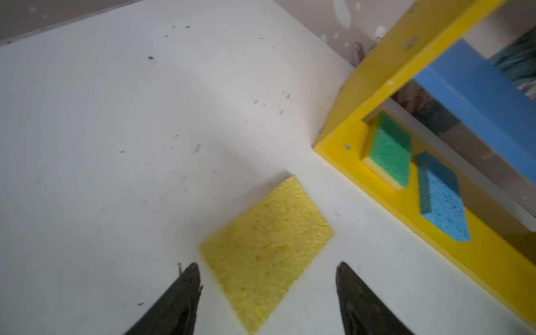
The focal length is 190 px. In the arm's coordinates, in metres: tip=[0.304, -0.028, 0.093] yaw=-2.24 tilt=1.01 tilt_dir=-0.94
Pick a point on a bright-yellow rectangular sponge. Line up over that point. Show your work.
Bright-yellow rectangular sponge: at (268, 246)
Where the gripper would land: (230, 271)
Offset right in the picture ≈ 0.034 m
Offset up in the picture ≈ 0.019 m
Picture right, in the arm's axes = (cos(yaw), sin(yaw)) = (cos(-2.24), sin(-2.24)) = (-0.620, -0.784)
Picture up, in the arm's axes = (-sin(yaw), cos(yaw)) = (0.784, -0.620)
Move = offset right × picture right + offset up × picture up = 0.034 × (-0.620, -0.784) + 0.019 × (0.784, -0.620) = (-0.006, -0.038) m
New position = tip + move = (0.304, -0.028) + (-0.006, -0.038) = (0.298, -0.066) m
Distance to move = √((-0.006)² + (-0.038)²) = 0.038 m
Already lined up (within 0.02 m)? 0.038 ≥ 0.02, so no
